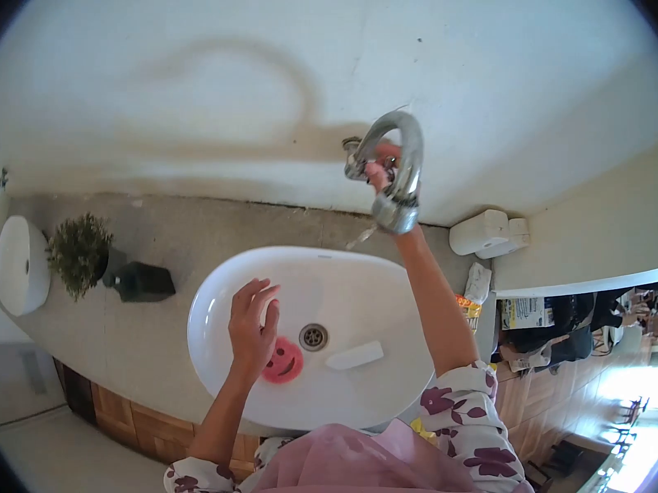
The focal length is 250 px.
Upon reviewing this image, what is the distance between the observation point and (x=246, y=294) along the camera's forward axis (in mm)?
361

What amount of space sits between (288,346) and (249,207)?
1.116 ft

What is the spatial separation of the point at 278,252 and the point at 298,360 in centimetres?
22.1

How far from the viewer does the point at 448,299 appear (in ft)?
1.028

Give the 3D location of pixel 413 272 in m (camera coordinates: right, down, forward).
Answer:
(0.123, 0.038, 0.354)

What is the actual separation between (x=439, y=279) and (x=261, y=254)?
30.8cm

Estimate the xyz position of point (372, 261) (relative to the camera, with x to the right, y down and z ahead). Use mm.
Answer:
(83, 28, 479)

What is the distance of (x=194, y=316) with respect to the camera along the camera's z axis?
39.7 cm

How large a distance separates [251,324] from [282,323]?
18.4 cm

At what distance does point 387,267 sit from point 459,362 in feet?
0.757

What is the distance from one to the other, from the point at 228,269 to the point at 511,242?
23.87 inches

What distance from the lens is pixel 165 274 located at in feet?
1.723

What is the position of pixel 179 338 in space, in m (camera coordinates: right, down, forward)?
(-0.348, 0.216, 0.488)

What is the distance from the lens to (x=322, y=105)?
0.270 metres

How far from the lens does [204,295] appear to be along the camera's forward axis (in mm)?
410

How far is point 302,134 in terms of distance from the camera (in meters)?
0.337

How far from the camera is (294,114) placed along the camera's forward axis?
29.3cm

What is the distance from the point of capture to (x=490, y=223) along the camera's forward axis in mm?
475
